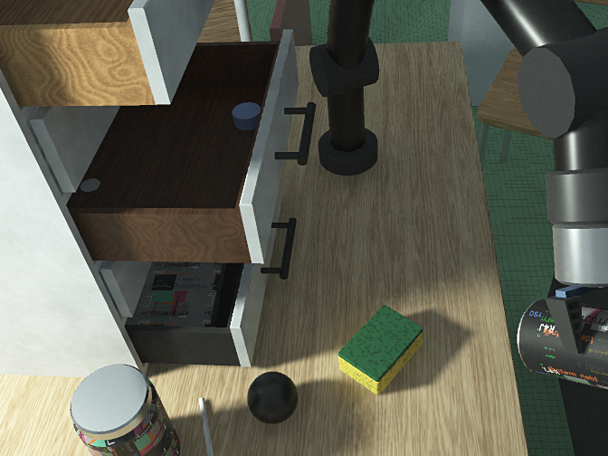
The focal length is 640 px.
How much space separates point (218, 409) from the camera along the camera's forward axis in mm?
744

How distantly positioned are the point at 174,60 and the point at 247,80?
337 mm

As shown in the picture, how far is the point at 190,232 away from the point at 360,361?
256 mm

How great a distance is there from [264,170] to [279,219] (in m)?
0.333

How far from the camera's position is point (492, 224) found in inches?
83.71

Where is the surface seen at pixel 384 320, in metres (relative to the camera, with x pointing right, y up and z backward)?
(0.097, -0.111, -0.768)

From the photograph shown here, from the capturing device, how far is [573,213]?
0.495 meters

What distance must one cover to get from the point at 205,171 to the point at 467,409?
39.8cm

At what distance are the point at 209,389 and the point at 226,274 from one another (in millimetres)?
168

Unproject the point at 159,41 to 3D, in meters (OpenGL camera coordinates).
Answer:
(-0.107, 0.139, -0.480)

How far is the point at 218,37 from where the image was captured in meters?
1.811

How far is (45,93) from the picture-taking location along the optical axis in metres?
0.513

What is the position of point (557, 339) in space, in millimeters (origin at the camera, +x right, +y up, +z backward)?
(208, -92, -523)

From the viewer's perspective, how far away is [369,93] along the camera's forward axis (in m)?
1.170

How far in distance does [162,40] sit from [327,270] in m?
0.461

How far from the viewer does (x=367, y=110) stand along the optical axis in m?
1.133

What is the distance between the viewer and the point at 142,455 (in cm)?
63.5

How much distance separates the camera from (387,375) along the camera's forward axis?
2.390ft
